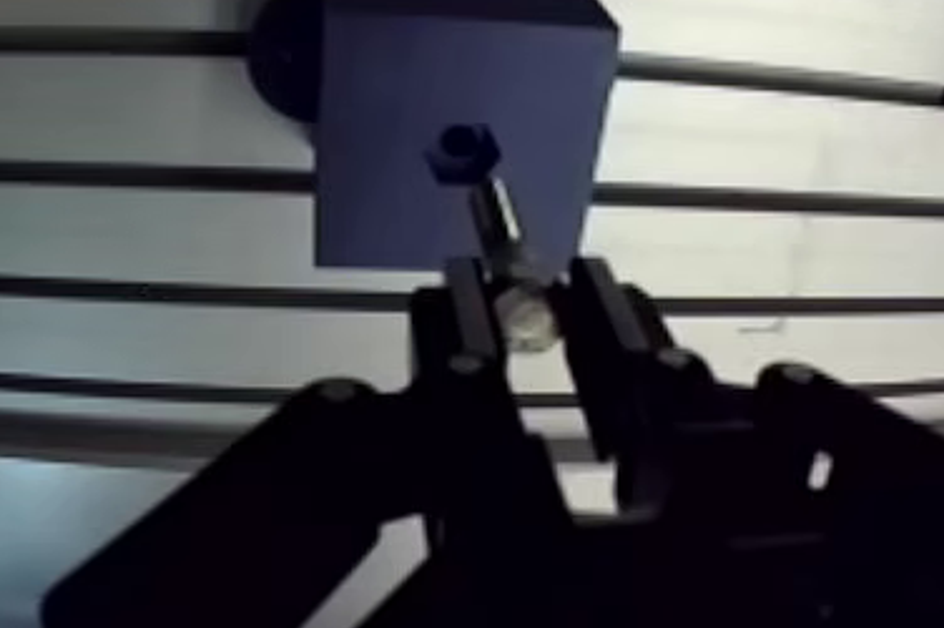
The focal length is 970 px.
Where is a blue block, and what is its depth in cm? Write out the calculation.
Location: (470, 36)
Edges: (321, 103), (607, 107)
Size in the image = √((607 - 321)² + (107 - 103)²) = 286 px
Real size ≈ 7.4 cm
Distance from the camera = focal length · real size / size in the image = 970 · 7.4 / 286 = 25.1 cm
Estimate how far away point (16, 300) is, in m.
0.356
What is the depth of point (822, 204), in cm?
35.0
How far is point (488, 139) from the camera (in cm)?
25.2
